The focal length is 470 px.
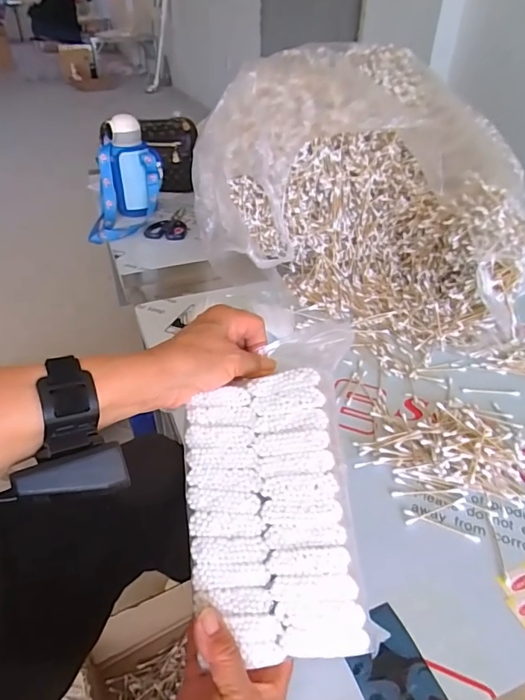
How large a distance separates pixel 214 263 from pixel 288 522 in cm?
68.0

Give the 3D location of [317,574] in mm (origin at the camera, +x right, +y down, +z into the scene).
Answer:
(37, 151, 312)

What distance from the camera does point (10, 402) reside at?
28.1 cm

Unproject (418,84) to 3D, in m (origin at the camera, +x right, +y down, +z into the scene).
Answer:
(0.262, -0.449, 0.815)

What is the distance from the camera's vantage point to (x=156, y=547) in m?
0.50

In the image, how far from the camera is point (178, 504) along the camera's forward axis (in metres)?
0.52

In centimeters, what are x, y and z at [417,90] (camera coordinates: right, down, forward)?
(26.1, -43.8, 81.4)

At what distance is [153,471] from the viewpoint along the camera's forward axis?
517 millimetres

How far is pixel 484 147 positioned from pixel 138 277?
67.2 cm

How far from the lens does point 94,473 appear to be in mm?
305

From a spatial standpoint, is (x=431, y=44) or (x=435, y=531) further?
(x=431, y=44)

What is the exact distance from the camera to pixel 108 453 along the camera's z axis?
310 mm

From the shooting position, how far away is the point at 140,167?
3.407 ft

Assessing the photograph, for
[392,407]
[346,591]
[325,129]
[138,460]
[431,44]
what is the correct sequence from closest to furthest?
[346,591] < [138,460] < [392,407] < [325,129] < [431,44]

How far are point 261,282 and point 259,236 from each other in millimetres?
83

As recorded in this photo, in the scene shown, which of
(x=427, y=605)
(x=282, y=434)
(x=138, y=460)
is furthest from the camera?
(x=138, y=460)

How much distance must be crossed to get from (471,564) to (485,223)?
0.46 metres

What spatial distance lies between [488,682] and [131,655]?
59.0 cm

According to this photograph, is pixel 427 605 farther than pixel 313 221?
No

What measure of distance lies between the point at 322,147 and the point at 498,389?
0.50m

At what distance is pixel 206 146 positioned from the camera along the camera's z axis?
0.85 meters

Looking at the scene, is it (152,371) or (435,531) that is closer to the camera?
(152,371)

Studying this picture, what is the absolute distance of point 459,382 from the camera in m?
0.65
